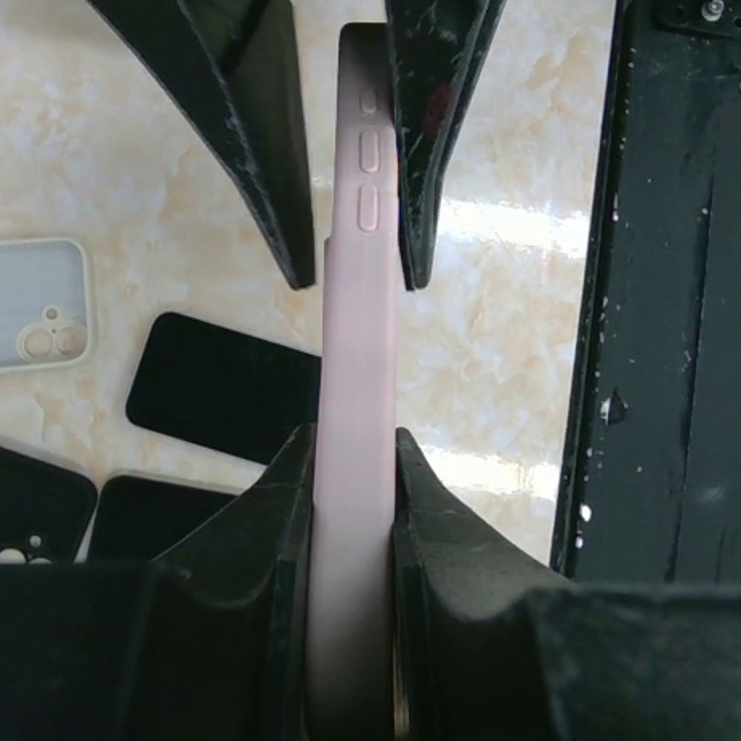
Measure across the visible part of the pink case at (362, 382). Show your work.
Actual size ≈ 1.2 cm
Opposite edges: (321, 381), (394, 383)
Size in the image = √((394 − 321)² + (383 − 381)²) = 73 px
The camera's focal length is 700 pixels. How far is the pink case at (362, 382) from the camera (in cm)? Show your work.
Distance from the camera = focal length × actual size ÷ size in the image = 700 × 1.2 ÷ 73 = 11.5 cm
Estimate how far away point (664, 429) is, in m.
0.425
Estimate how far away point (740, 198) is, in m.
0.439
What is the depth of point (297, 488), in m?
0.105
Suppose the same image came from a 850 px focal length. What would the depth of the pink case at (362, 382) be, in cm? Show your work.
Distance from the camera = focal length × actual size ÷ size in the image = 850 × 1.2 ÷ 73 = 14.0 cm
